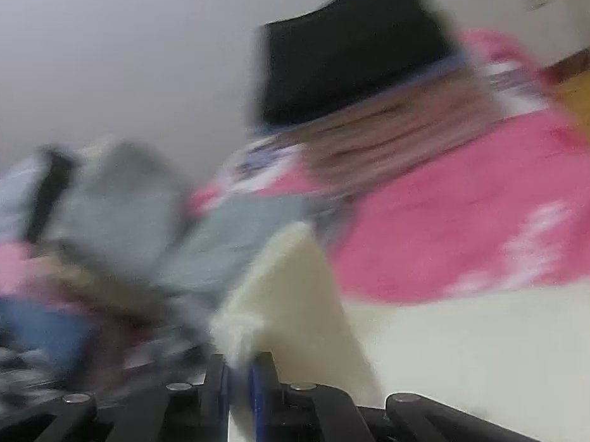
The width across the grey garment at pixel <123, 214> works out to 15.7cm.
